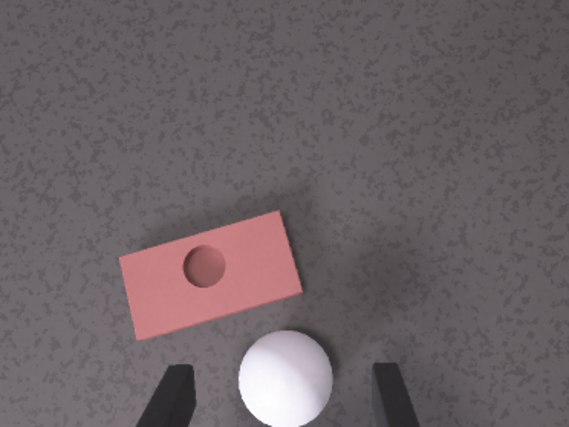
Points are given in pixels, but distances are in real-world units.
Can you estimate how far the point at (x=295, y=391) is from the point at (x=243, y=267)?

7 cm

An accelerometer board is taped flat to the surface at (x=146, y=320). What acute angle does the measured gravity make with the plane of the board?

90°

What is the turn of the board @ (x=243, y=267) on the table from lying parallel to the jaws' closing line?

15°

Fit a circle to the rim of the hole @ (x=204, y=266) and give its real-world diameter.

2 cm

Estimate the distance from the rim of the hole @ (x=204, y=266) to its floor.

1 cm

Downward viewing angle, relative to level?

77°

